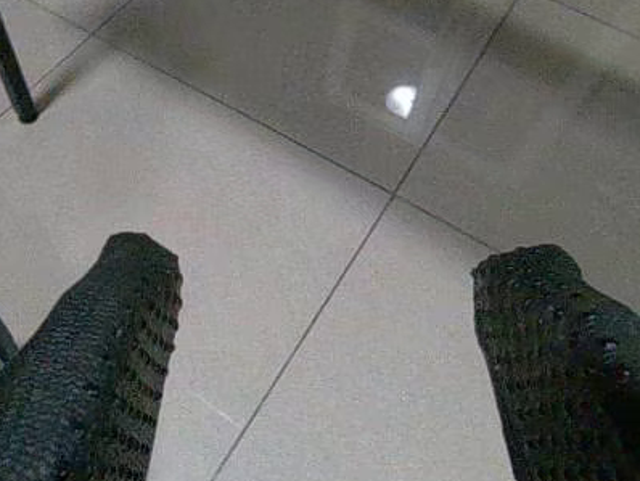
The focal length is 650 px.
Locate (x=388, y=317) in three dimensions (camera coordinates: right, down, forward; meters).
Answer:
(0.083, 0.094, 0.812)

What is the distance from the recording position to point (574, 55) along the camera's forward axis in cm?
103.9

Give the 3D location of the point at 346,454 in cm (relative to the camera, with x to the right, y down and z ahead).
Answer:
(2.8, 23.6, 73.1)

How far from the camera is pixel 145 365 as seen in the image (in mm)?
79

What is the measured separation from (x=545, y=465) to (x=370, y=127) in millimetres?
880

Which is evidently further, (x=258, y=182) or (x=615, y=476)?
(x=258, y=182)

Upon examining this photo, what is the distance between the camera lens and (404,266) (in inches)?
33.31

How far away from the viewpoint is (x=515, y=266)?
92 millimetres

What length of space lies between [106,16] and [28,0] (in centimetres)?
12.9

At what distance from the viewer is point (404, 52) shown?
1007mm

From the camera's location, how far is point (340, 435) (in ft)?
2.427

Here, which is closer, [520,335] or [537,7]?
[520,335]

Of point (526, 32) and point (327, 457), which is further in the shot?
point (526, 32)

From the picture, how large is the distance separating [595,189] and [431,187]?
23.5 centimetres

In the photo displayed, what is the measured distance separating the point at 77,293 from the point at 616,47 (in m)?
1.147

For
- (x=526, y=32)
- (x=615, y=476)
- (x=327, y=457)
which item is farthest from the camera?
(x=526, y=32)

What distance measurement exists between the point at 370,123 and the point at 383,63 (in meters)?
0.116

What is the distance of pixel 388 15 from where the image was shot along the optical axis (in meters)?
1.037

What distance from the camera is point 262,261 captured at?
0.826 m

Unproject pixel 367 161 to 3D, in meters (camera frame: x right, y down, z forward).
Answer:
(0.065, -0.111, 0.912)

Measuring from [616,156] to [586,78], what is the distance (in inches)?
5.70

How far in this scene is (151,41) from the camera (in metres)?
0.964

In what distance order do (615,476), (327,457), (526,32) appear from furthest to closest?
1. (526,32)
2. (327,457)
3. (615,476)
